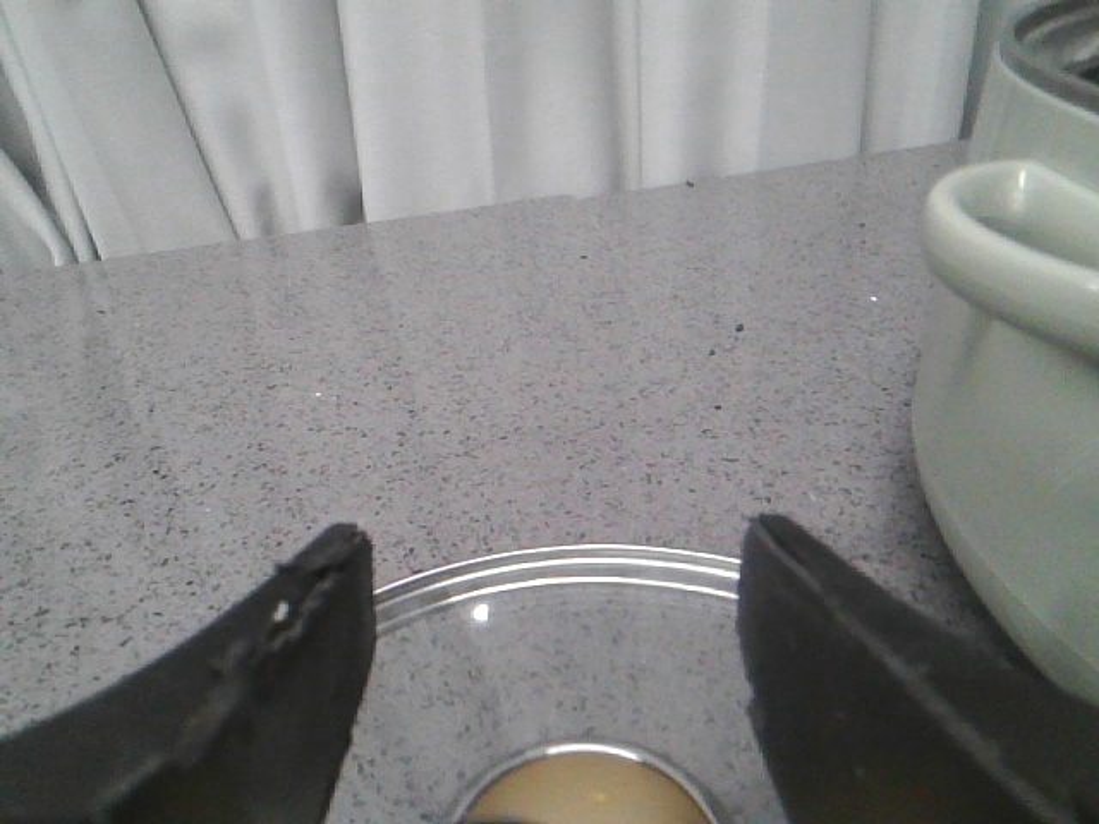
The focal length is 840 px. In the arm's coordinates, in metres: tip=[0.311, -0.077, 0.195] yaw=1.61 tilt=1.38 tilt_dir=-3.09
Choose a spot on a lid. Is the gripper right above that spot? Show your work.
Lid: at (1051, 42)
Going straight down, the gripper lands at: (553, 753)
Gap right in the picture ≈ 0.127 m
Gap up in the picture ≈ 0.140 m
Picture right, in the arm's axes = (cos(yaw), sin(yaw)) = (cos(1.61), sin(1.61)) = (-0.039, 0.999)
Picture up, in the arm's axes = (-sin(yaw), cos(yaw)) = (-0.999, -0.039)
Move = gap right × picture right + gap up × picture up = 0.127 × (-0.039, 0.999) + 0.140 × (-0.999, -0.039) = (-0.145, 0.121) m
Target = tip + move = (0.311, -0.077) + (-0.145, 0.121) = (0.166, 0.044) m
Distance to move = √((-0.145)² + 0.121²) = 0.189 m
Lined up (within 0.02 m)? 0.189 ≥ 0.02, so no
